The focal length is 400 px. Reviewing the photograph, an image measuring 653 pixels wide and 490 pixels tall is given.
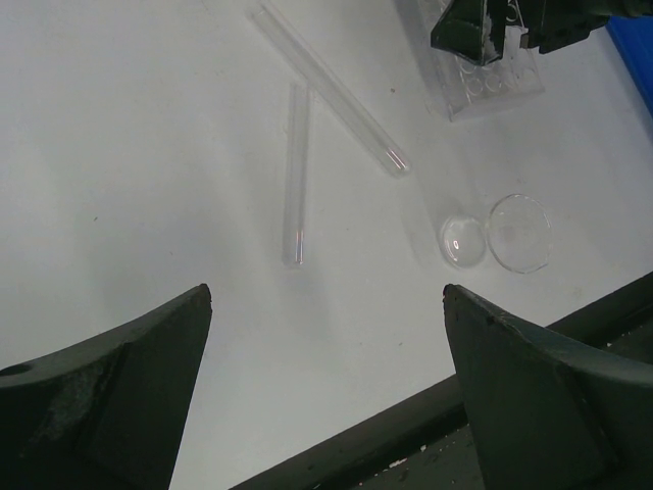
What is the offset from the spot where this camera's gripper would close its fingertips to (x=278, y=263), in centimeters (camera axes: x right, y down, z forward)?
(-3.8, -0.6, 15.8)

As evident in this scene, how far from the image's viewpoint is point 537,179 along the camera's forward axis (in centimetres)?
37.6

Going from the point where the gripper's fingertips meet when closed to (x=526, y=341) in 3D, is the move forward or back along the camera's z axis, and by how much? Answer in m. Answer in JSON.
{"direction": "back", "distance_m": 0.060}

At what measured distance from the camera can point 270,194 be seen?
310 mm

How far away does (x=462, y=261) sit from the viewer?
34.8cm

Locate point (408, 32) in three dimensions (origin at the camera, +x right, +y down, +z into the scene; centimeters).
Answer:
(7.0, -19.3, 35.3)

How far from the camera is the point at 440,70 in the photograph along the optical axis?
1.175ft

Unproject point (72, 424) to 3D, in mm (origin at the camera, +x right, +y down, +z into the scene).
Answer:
(-47, 32, 72)

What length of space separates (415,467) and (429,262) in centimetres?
16.6

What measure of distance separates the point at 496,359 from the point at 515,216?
30.2 cm

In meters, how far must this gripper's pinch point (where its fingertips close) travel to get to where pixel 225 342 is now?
0.170

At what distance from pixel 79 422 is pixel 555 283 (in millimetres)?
395

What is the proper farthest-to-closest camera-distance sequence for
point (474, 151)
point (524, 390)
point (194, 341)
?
point (474, 151) > point (194, 341) > point (524, 390)

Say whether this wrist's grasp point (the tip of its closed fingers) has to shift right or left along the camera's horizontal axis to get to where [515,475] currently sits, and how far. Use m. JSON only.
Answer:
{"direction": "right", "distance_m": 0.045}

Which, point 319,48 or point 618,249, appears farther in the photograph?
point 618,249

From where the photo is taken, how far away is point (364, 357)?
0.319m

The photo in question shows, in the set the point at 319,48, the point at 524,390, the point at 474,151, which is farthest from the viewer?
the point at 474,151

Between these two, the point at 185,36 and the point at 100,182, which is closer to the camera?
the point at 100,182

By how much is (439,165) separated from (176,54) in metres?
0.231

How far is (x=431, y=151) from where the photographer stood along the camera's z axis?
0.349 metres

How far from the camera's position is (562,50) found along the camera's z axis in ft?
1.300

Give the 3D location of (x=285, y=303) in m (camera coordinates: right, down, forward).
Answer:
(-0.034, 0.043, 0.306)

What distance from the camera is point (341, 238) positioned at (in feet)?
1.056

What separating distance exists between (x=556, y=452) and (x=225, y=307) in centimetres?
25.1

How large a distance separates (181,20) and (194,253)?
7.05 inches

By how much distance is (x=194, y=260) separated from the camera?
29.2 cm

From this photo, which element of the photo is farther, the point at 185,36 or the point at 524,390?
the point at 185,36
